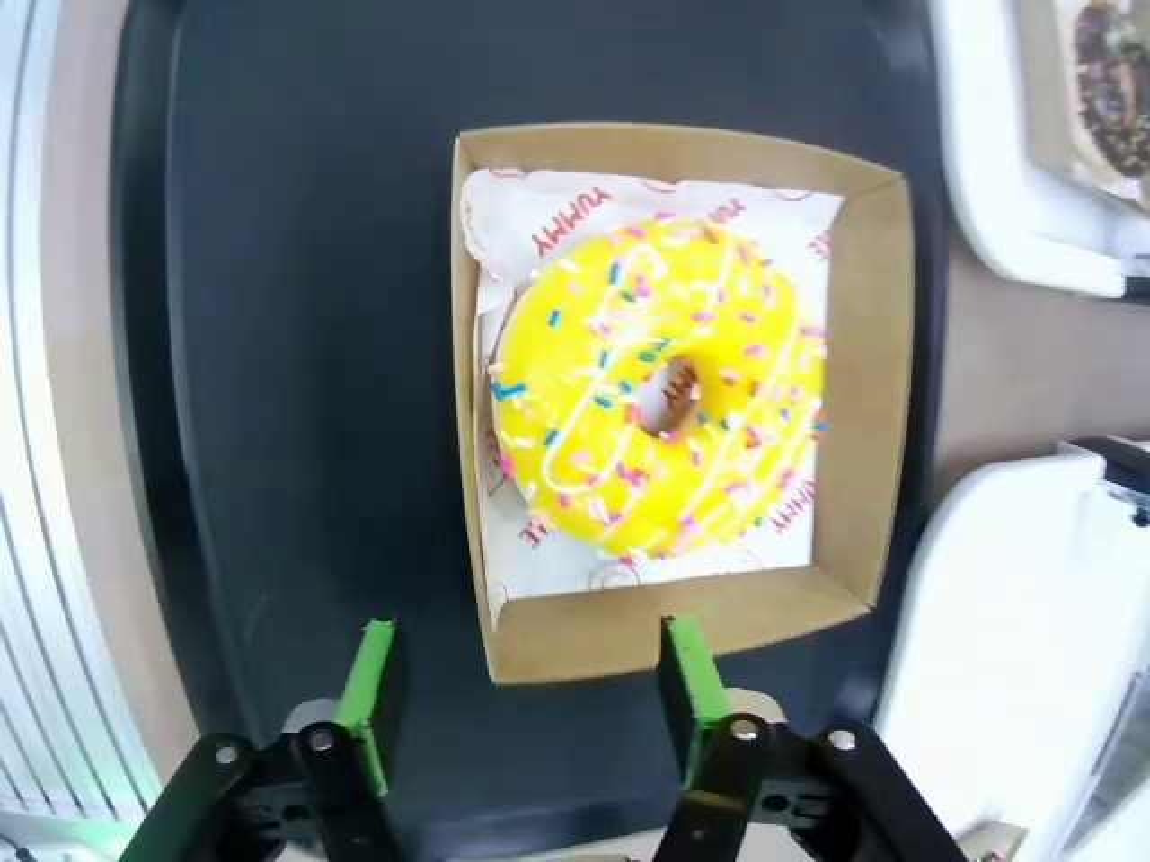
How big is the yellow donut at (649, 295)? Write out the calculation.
Real size ≈ 8.6 cm
Opposite edges: (566, 531), (745, 242)
Size in pixels = sqrt((745 - 566)^2 + (531 - 242)^2) = 340 px
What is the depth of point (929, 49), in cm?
18.2
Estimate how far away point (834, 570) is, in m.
0.211
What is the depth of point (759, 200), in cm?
18.4
